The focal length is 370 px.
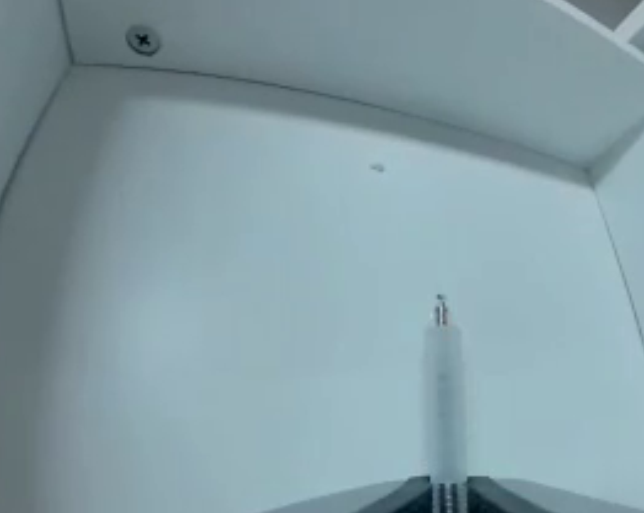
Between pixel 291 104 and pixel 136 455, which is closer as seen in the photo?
pixel 136 455

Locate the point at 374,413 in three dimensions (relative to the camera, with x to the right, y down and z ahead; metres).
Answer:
(0.015, 0.052, 0.115)

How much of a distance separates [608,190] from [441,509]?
20.0 centimetres

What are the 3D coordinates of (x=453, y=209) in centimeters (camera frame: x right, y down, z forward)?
(5.8, -2.2, 16.0)

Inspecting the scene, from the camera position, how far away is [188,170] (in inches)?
5.74

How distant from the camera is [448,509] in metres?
0.090

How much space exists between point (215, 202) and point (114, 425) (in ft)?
0.265

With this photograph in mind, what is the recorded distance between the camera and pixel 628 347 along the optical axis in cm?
14.0

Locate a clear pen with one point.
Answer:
(441, 398)

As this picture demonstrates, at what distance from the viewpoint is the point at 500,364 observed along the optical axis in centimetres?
12.9

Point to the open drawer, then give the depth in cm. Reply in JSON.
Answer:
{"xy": [217, 288], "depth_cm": 12.8}

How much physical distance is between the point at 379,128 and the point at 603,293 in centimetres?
14.3

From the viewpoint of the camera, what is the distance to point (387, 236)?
0.483ft

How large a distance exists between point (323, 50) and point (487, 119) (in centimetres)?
8.8

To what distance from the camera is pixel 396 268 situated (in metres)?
0.141

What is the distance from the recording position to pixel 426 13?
0.133m

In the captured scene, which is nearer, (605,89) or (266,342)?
(266,342)

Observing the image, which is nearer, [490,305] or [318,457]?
[318,457]

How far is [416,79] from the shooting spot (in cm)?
16.1
